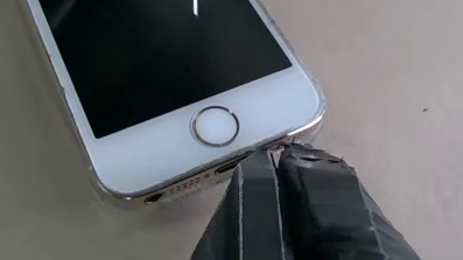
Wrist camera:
Were the photo printed and hung upside down on a wall, which of the white smartphone @ 180,75 or the home button @ 216,126 would be seen nearer the ceiling?
the home button
If you slide a card upward over the picture from the bottom, which of the white smartphone @ 180,75 or the home button @ 216,126 disappears later?
the white smartphone
